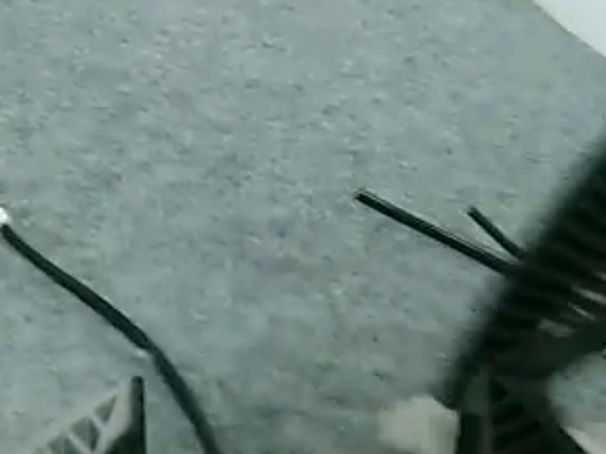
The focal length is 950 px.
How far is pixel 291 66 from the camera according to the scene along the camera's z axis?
1.270 ft

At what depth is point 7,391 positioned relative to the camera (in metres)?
0.231

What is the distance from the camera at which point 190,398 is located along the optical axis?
9.71 inches

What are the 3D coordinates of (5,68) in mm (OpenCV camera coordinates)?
(-104, -56, 327)

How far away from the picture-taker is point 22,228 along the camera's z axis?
270 millimetres

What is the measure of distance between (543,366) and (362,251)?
0.511ft

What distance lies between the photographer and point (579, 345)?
158mm

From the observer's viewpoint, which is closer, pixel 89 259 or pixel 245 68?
pixel 89 259

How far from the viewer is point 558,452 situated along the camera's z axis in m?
0.107

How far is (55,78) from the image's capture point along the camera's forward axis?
331mm

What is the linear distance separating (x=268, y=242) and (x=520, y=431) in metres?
0.195

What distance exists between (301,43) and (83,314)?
18.8 centimetres

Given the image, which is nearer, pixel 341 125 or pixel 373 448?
pixel 373 448

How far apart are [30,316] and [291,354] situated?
0.245 ft

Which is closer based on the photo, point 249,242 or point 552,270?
point 552,270

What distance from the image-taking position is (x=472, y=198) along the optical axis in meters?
0.359

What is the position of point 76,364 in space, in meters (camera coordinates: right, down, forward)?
(-0.059, 0.036, 0.244)
